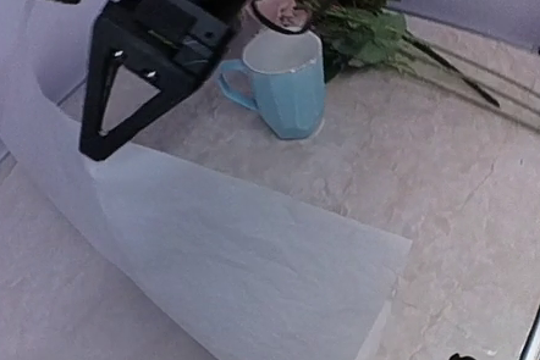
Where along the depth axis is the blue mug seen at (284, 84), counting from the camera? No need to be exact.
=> 42 cm.
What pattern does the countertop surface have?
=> mottled, marble-like
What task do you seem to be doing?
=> handling a sheet of white paper
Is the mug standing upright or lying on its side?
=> The mug is standing upright.
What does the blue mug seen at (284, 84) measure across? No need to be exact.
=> 11 cm.
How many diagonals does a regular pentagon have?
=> A regular pentagon has five diagonals.
